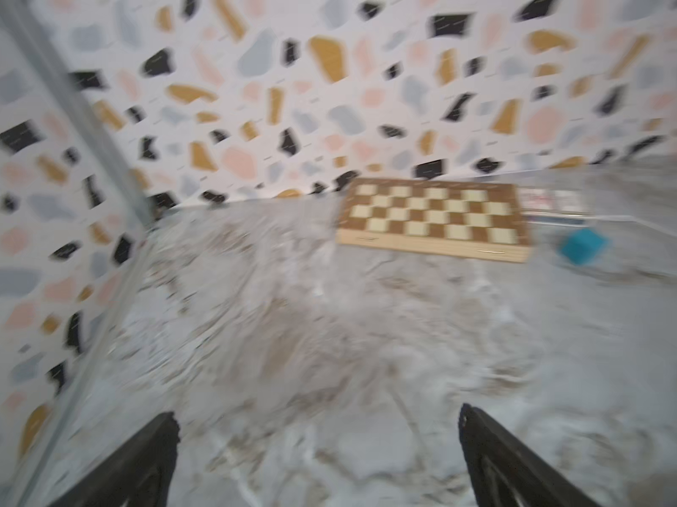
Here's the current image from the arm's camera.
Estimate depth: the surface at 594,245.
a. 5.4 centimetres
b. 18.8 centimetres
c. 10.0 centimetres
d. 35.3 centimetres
d

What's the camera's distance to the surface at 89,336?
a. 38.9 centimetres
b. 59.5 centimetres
a

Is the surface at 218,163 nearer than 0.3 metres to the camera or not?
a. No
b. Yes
a

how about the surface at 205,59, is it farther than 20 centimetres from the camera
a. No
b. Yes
b

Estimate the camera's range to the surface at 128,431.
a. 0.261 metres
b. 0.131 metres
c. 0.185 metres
a

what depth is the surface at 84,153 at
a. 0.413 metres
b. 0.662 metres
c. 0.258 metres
a

